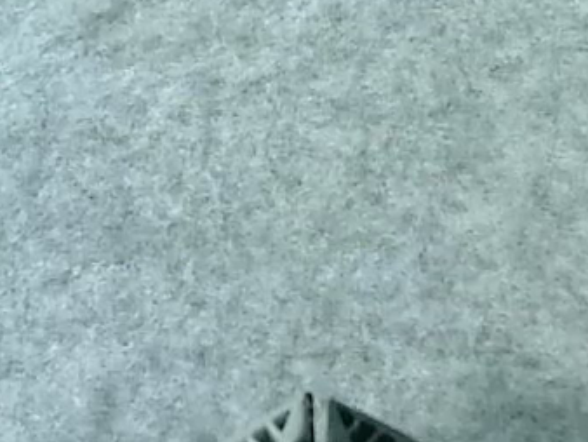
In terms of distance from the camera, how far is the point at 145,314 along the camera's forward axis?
206mm

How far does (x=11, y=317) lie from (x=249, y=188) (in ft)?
0.239

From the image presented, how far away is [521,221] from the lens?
0.615ft

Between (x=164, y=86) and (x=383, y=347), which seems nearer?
(x=383, y=347)

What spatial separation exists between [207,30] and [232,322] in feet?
0.319

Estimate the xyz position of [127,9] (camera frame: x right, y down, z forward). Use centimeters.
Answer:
(-5.1, -6.5, 26.2)

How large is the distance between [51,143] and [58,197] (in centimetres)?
2.0

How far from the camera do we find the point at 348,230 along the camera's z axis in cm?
20.0

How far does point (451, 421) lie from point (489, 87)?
3.54 inches

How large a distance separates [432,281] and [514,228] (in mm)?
24

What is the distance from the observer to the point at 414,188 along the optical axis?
200 mm

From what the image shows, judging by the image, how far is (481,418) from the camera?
0.172m

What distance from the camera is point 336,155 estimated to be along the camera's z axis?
0.212m

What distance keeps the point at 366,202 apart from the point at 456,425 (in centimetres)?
6.2

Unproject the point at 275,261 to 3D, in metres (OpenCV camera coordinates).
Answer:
(-0.005, 0.010, 0.203)

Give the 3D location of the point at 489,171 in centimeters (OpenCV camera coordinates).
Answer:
(4.9, -1.3, 19.6)

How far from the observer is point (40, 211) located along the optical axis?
23.5 centimetres

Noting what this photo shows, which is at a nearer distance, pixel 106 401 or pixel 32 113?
pixel 106 401

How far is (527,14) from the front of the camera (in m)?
0.215

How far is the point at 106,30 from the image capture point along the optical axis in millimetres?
260
